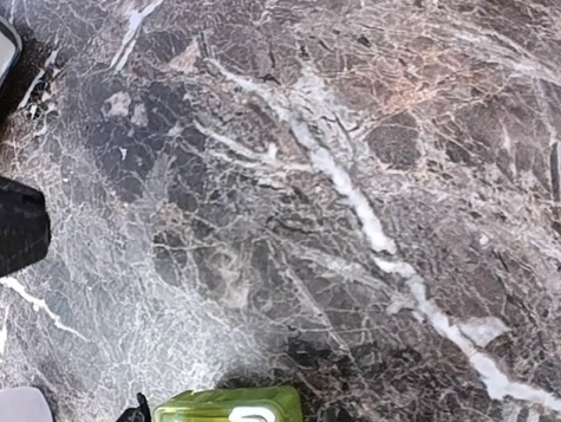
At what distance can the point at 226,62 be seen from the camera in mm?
139

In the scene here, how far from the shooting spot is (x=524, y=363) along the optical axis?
0.095 metres

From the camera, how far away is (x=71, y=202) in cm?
15.8

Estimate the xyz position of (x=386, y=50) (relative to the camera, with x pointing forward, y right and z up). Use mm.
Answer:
(120, 35, 51)

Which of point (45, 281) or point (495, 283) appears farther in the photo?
point (45, 281)

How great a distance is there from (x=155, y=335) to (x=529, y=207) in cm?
12.9

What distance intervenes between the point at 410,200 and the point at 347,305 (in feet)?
0.115

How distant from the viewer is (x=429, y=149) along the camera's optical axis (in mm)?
112

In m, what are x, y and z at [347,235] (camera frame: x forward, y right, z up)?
(0.118, 0.020, -0.007)

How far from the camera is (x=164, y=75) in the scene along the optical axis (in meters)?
0.149

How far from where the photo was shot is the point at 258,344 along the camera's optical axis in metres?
0.122

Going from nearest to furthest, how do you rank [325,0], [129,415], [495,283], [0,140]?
[129,415]
[495,283]
[325,0]
[0,140]

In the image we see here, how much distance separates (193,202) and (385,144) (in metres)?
0.066

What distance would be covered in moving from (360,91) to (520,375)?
0.316 ft

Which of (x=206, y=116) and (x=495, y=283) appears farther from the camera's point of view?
(x=206, y=116)

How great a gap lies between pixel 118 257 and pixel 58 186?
0.166 ft

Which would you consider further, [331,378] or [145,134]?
[145,134]

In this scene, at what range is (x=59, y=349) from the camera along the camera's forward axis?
0.151m

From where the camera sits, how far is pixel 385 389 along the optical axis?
4.23 inches

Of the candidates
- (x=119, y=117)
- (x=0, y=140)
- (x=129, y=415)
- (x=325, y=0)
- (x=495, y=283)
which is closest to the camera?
(x=129, y=415)

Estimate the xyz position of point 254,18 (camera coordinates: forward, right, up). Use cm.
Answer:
(13.8, -0.8, 7.1)

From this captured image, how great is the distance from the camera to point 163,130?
0.475ft

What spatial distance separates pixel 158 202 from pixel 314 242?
59 millimetres
